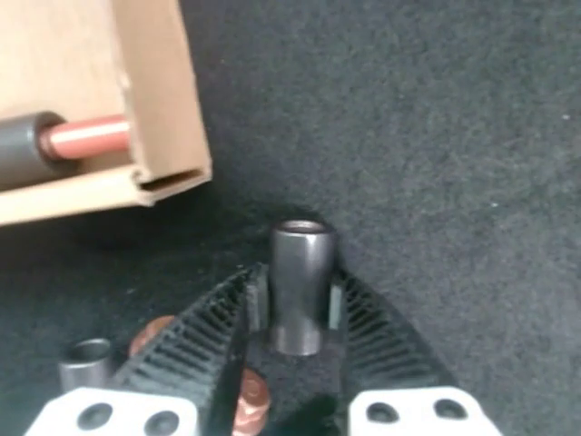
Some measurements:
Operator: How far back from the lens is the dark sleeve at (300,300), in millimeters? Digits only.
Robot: 116
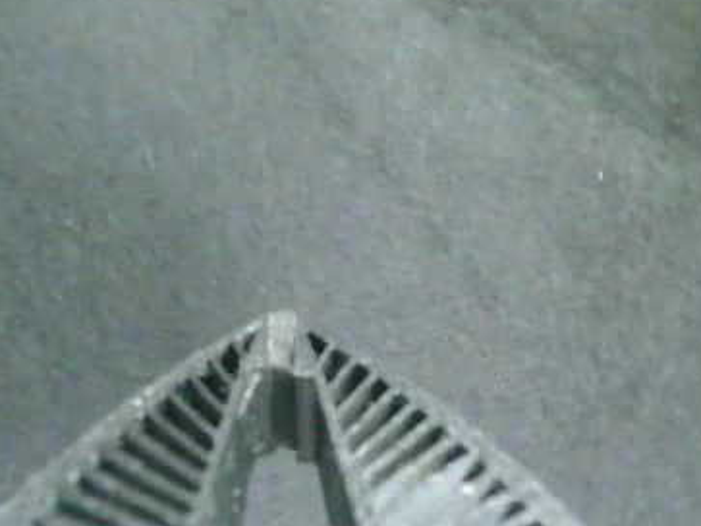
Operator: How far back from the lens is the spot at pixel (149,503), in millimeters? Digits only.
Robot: 93
